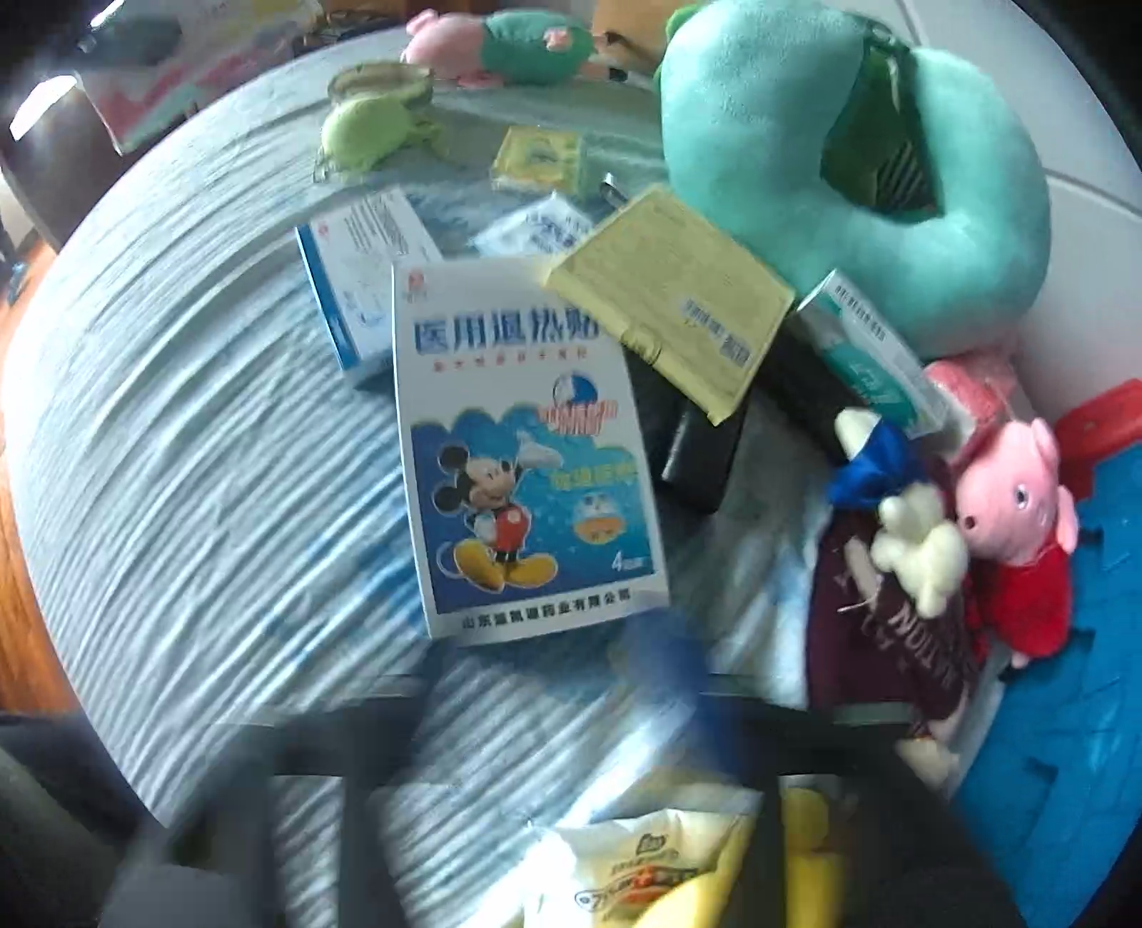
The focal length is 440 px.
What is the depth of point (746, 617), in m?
0.211
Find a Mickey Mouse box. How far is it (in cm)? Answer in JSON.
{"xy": [533, 520], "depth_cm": 17.6}
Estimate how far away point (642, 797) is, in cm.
17.9
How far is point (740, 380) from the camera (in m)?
0.199
